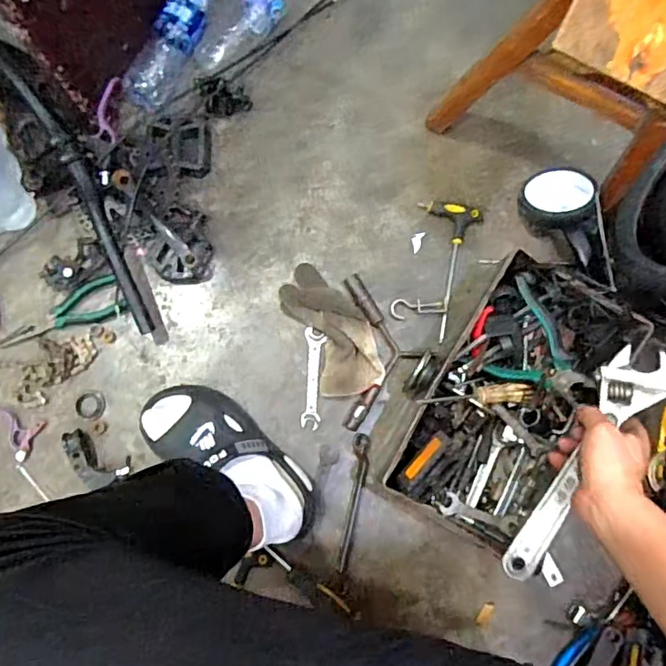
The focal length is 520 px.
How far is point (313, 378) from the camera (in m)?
0.76
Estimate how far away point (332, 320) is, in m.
0.75
